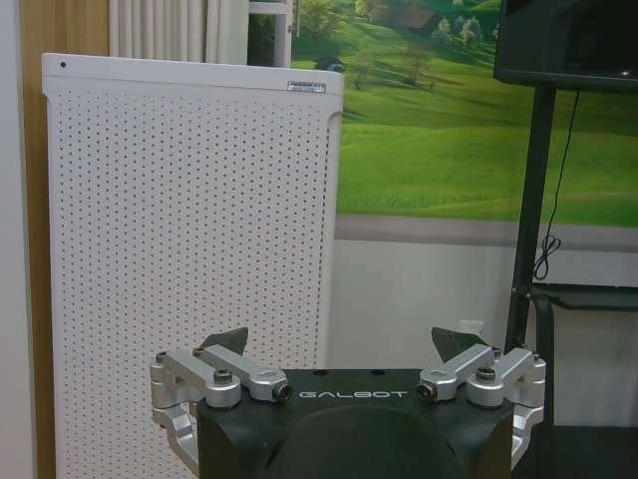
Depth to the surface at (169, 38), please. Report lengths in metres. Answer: About 1.05 metres.
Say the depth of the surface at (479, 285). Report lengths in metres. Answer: Around 1.31 metres.
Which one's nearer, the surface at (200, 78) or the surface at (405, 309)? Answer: The surface at (200, 78) is closer to the camera.
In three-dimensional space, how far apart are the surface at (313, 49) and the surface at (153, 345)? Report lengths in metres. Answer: 0.96 metres or so.
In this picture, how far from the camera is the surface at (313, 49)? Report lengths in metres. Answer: It's about 1.21 metres away.
